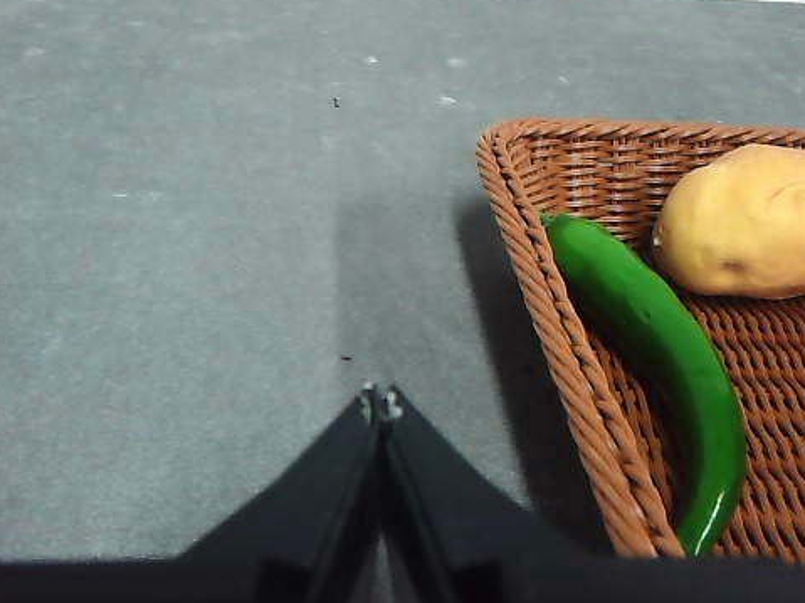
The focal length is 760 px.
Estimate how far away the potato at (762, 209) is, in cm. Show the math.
Actual span ≈ 6.4 cm
Edge pixels: (756, 296), (768, 147)
Span in the image = √((768 − 756)² + (296 − 147)²) = 149 px
Distance from the camera = focal length × actual span / span in the image = 760 × 6.4 / 149 = 32.6 cm
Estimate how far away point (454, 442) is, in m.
0.274
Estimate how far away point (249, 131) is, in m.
0.461
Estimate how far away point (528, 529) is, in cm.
8.4
